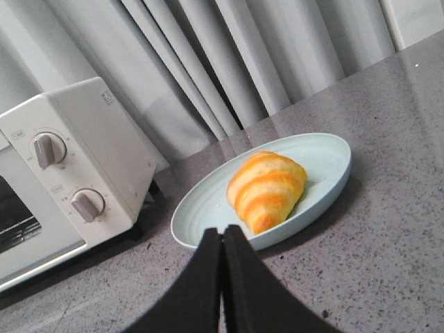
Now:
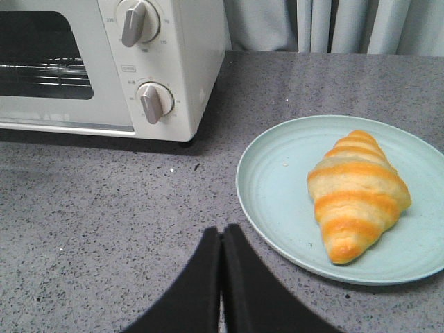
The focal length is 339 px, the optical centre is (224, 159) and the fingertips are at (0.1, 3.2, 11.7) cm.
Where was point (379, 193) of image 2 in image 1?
[270, 171]
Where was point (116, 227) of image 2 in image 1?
[84, 321]
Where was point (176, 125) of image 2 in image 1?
[115, 217]
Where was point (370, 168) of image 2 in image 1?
[256, 160]
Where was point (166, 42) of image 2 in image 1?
[75, 154]
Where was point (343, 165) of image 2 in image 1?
[239, 170]
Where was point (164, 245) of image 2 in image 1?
[126, 310]
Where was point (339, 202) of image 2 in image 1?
[245, 193]
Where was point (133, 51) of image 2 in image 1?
[55, 173]
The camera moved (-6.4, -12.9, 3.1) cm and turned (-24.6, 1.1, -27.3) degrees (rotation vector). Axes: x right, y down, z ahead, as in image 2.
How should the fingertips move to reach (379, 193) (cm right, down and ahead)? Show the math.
In image 1: (270, 171)
Lens distortion: small
Corrected for the turn = (270, 171) rotated by (24.6, -1.1, 27.3) degrees = (291, 45)
Disparity in y = 45 - 193 = -148 px
Pixels from centre = 45 - 159 = -114 px
Depth = (focal length · move down - pixels from centre · move ahead) / disparity = (339 · (-12.9) - (-114) · 3.1) / (-148) = (-4373.1 - (-353.4)) / (-148) = -4019.7 / (-148) = 27.2 cm
Right of the camera = (x - centre x) · depth / focal length = (379 - 224) · 27.2 / 339 = 12.4 cm
Down from the camera = (y - centre y) · depth / focal length = (193 - 159) · 27.2 / 339 = 2.7 cm
From the fingertips = (right, down, depth) - fingertips = (12.4, 2.7, 27.2) - (0.1, 3.2, 11.7) = (12.3, -0.5, 15.5) cm
Is that point where the fingertips would close? no
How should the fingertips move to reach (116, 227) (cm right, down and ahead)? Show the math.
In image 1: (84, 321)
Lens distortion: small
Corrected for the turn = (84, 321) rotated by (24.6, -1.1, 27.3) degrees = (63, 93)
Disparity in y = 93 - 227 = -134 px
Pixels from centre = 93 - 159 = -66 px
Depth = (focal length · move down - pixels from centre · move ahead) / disparity = (339 · (-12.9) - (-66) · 3.1) / (-134) = (-4373.1 - (-204.6)) / (-134) = -4168.5 / (-134) = 31.1 cm
Right of the camera = (x - centre x) · depth / focal length = (116 - 224) · 31.1 / 339 = -9.9 cm
Down from the camera = (y - centre y) · depth / focal length = (227 - 159) · 31.1 / 339 = 6.2 cm
From the fingertips = (right, down, depth) - fingertips = (-9.9, 6.2, 31.1) - (0.1, 3.2, 11.7) = (-10.0, 3.0, 19.4) cm
Is that point where the fingertips would close? no
